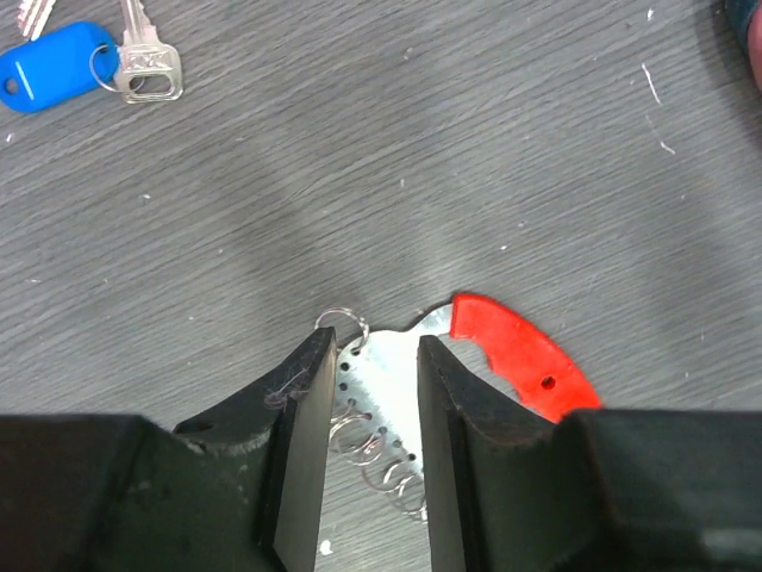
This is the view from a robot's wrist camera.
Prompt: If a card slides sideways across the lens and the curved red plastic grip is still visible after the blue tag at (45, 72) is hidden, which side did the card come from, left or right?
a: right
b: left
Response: b

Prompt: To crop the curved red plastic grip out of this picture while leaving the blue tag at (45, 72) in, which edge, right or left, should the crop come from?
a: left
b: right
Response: b

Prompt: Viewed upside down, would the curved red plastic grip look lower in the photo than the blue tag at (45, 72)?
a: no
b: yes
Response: a

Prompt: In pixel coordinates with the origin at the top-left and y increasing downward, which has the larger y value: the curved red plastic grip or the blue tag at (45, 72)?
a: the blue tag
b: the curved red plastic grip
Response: b

